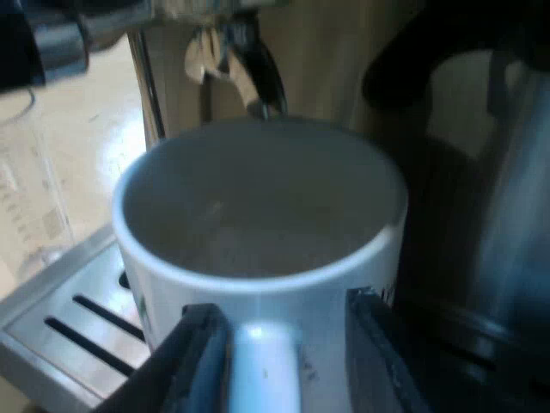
### So how far away from us is the handle at pixel <265, 361> in this picture?
12.0 cm.

### Which lies at a shorter distance from the camera: the point at <188, 398> or the point at <461, 342>?
The point at <188, 398>.

### how far away is the spouts at pixel <232, 60> from the drip tray at pixel <77, 318>
14.2 cm.

### What distance separates the spouts at pixel <232, 60> from the camera?
15.8 cm.

### Does the drip tray at pixel <77, 318> or the point at <491, 115> sit farther from the camera?
The drip tray at pixel <77, 318>.

